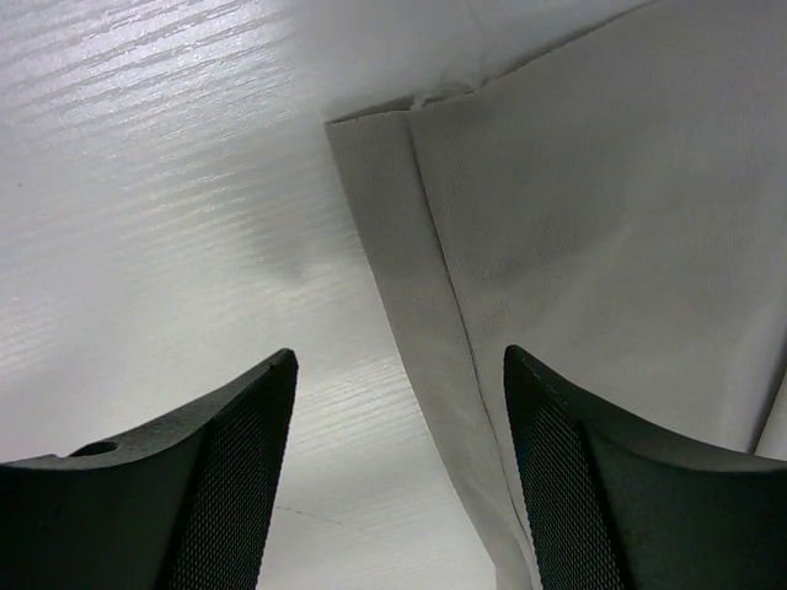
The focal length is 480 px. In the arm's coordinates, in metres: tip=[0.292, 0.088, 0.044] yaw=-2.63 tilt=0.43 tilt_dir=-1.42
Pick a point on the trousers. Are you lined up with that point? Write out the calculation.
Trousers: pixel (590, 221)
Spot straight below the gripper: (381, 305)
Error right in the picture ≈ 0.074 m
Error up in the picture ≈ 0.030 m
Picture right, in the arm's axes = (cos(yaw), sin(yaw)) = (cos(-2.63), sin(-2.63)) = (-0.872, -0.490)
Picture up, in the arm's axes = (-sin(yaw), cos(yaw)) = (0.490, -0.872)
Move = error right × picture right + error up × picture up = 0.074 × (-0.872, -0.490) + 0.030 × (0.490, -0.872) = (-0.050, -0.062) m
Goal = tip + move = (0.292, 0.088) + (-0.050, -0.062) = (0.242, 0.026) m
Distance to move = √((-0.050)² + (-0.062)²) = 0.080 m
Lined up (within 0.02 m)? 0.080 ≥ 0.02, so no
